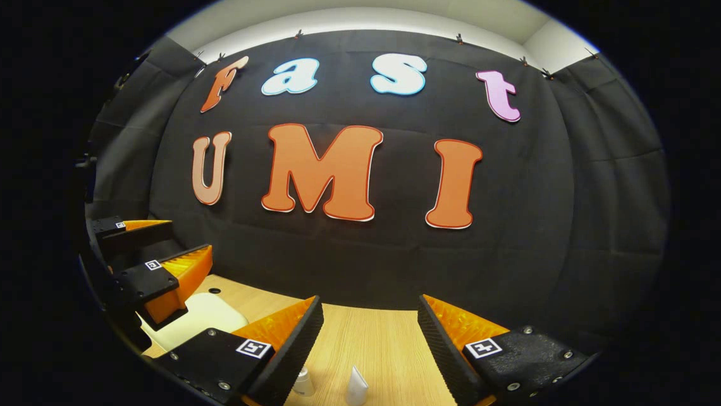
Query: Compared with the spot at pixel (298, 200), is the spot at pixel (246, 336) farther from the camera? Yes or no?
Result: No
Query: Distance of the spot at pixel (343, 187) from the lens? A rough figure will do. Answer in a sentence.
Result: The spot at pixel (343, 187) appears at a camera distance of 0.57 m.
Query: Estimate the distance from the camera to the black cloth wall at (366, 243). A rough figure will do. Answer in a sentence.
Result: From the viewpoint of this photo, the black cloth wall at (366, 243) is 0.59 m away.
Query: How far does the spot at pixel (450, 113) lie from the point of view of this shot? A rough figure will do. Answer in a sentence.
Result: In camera coordinates, the spot at pixel (450, 113) has a depth of 0.55 m.
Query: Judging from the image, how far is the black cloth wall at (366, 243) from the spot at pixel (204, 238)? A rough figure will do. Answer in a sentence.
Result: The direct distance between the black cloth wall at (366, 243) and the spot at pixel (204, 238) works out to 0.63 m.
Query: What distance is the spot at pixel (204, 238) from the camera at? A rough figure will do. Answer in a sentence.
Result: The spot at pixel (204, 238) has a depth from the camera of 0.63 m.
